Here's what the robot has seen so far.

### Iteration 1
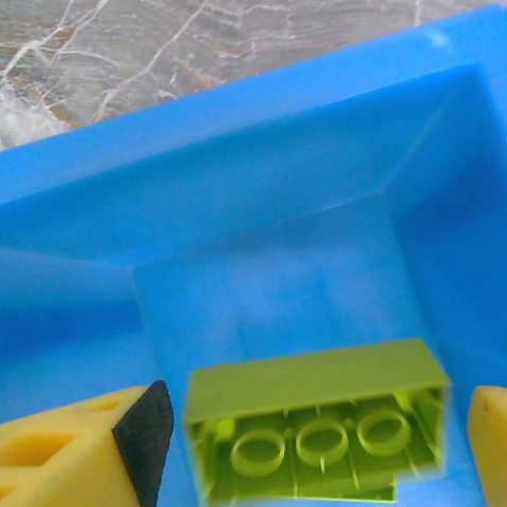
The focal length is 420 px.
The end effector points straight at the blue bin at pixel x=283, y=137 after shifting 0.3 in left and 2.1 in up.

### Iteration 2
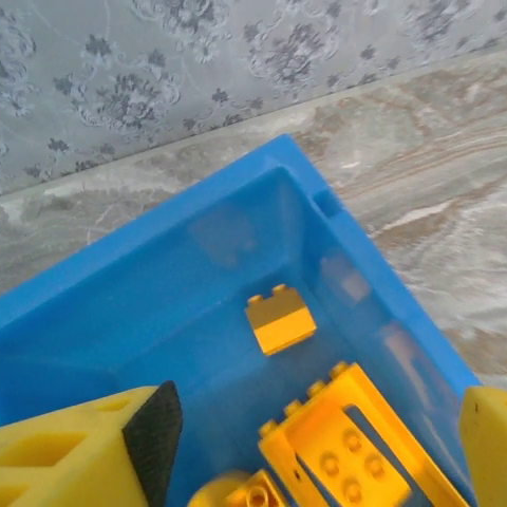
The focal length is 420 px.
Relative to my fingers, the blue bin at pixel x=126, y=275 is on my left.
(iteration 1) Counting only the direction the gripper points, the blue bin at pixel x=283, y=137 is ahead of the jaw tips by 1.3 in.
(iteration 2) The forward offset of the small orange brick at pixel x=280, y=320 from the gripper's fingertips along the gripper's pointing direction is 4.7 in.
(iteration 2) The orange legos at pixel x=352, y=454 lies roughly 5.4 in from the fingertips.
